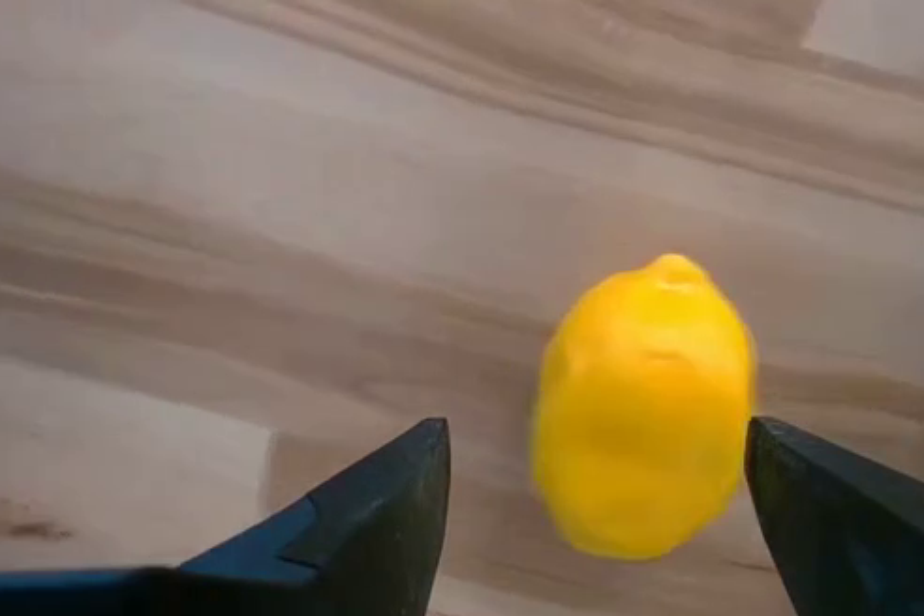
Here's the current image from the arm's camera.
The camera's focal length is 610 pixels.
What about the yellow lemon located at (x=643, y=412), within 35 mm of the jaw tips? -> Yep.
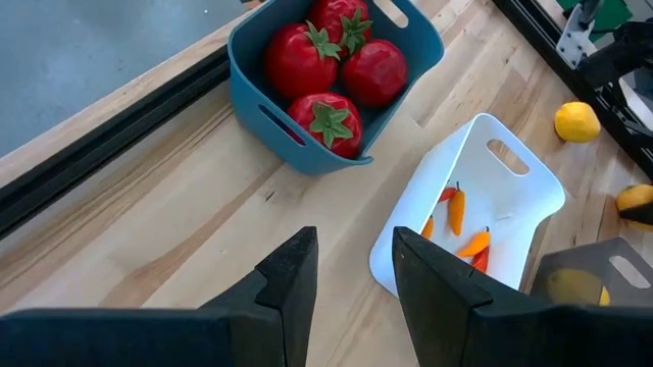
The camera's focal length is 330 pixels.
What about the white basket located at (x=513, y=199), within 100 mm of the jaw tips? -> Nope.
